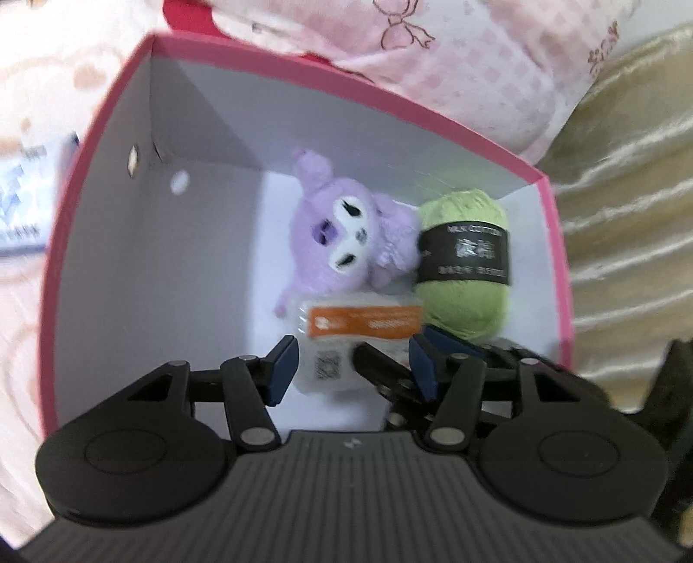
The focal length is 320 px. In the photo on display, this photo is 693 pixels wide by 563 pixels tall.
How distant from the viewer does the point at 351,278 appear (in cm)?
20.5

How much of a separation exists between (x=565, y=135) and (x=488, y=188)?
50.4 centimetres

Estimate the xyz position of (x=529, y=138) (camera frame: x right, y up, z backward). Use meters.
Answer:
(0.216, 0.155, -0.325)

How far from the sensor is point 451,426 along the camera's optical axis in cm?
6.3

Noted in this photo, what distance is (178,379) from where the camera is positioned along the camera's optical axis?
78 millimetres

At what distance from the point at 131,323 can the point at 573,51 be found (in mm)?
462

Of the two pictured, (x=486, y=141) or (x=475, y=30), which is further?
(x=475, y=30)

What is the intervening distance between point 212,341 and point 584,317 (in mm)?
567

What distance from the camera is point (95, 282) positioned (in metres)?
0.110

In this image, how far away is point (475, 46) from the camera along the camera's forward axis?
0.785 ft

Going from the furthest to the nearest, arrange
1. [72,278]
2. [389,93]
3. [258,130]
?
[258,130]
[389,93]
[72,278]

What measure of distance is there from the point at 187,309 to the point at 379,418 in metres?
0.157

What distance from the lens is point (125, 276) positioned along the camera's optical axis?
161mm

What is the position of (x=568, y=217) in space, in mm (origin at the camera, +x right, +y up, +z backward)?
(459, 105, -566)

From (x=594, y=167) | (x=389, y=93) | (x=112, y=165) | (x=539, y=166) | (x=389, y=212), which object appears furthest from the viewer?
(x=539, y=166)

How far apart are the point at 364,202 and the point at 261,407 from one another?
0.158m

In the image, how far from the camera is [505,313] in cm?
21.8

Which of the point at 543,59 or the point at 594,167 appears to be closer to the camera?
the point at 543,59

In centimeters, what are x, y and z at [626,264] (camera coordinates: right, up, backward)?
(45.9, 0.4, -39.3)

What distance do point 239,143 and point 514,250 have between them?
0.731 feet

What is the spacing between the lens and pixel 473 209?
0.218m

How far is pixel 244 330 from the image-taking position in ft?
0.639

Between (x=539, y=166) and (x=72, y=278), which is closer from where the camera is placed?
(x=72, y=278)
